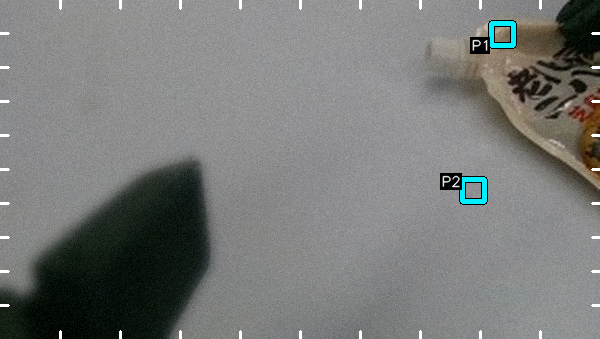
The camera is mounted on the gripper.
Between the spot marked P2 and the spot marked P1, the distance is 100 mm.
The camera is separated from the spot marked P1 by 231 mm.
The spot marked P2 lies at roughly 188 mm from the camera.
